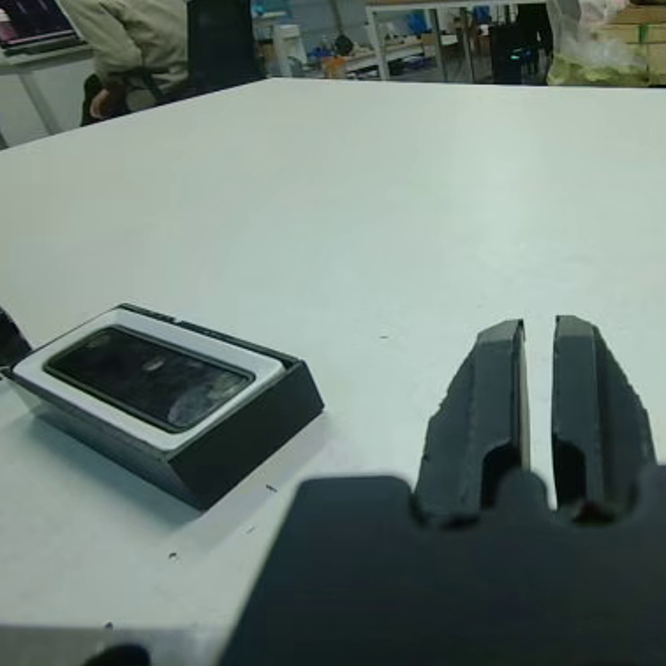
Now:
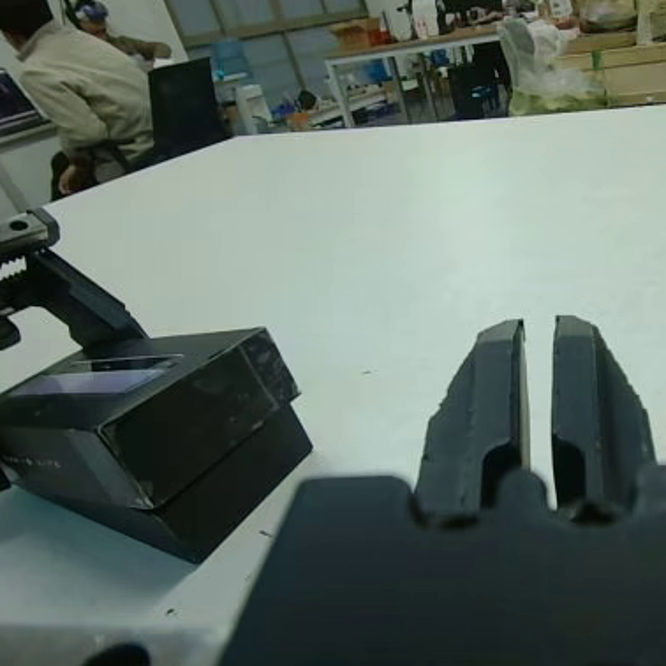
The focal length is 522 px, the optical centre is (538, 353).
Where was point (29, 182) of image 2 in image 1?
[61, 102]
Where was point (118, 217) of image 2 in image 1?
[147, 149]
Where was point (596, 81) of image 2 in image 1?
[640, 56]
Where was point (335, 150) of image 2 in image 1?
[368, 102]
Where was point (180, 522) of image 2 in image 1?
[187, 474]
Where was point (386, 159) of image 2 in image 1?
[420, 117]
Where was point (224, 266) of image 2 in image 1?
[249, 212]
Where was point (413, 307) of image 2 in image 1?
[434, 275]
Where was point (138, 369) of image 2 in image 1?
moved
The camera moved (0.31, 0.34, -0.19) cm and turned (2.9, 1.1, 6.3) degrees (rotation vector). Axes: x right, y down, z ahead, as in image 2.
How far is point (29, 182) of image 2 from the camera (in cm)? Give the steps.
In image 1: (61, 102)
Lens distortion: too large to triangulate
Depth ≈ 219.4 cm
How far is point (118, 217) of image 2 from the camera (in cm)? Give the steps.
In image 1: (147, 149)
Lens distortion: small
Without the rotation = (147, 149) rotated by (-2.9, -1.1, -6.3) degrees = (119, 220)
Shift in y = 220 - 217 = 3 px, too small to triangulate
Depth ≈ 53.3 cm
